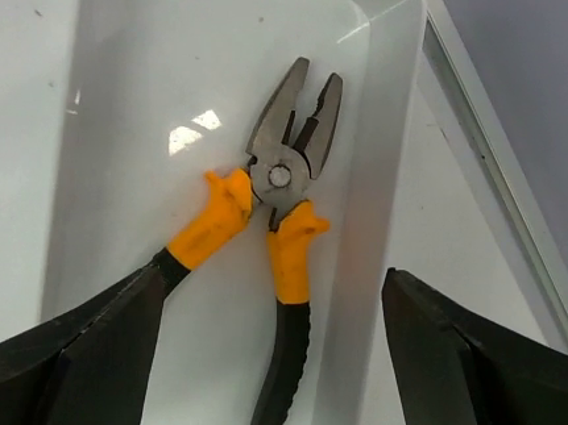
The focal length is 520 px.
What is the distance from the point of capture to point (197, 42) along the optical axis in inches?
6.92

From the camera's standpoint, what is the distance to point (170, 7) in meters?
0.17

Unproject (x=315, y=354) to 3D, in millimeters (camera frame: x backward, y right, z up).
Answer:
(-201, 12, -55)

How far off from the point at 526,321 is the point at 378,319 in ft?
0.25

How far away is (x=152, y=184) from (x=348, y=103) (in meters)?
0.08

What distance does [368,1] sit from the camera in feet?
0.60

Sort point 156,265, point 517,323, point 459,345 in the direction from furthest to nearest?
point 517,323 → point 156,265 → point 459,345

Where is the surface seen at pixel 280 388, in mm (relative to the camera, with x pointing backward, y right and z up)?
(-189, -2, -64)

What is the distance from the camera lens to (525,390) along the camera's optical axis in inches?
2.54

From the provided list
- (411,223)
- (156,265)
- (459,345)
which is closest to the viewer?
(459,345)

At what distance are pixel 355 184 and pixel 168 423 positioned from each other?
0.364 ft

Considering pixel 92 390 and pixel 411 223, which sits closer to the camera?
pixel 92 390

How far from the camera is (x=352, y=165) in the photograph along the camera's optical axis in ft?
0.65

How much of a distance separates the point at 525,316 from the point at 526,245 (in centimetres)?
3.2

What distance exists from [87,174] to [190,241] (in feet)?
0.13

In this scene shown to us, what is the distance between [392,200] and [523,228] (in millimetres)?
90

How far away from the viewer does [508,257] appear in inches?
8.93

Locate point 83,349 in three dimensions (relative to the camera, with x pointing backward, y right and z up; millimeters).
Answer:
(-91, -36, -24)

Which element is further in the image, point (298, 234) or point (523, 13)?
point (523, 13)

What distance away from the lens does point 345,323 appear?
196 mm

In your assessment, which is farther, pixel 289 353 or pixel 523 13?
pixel 523 13

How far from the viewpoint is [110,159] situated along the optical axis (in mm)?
172

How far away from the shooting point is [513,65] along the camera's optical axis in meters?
0.23
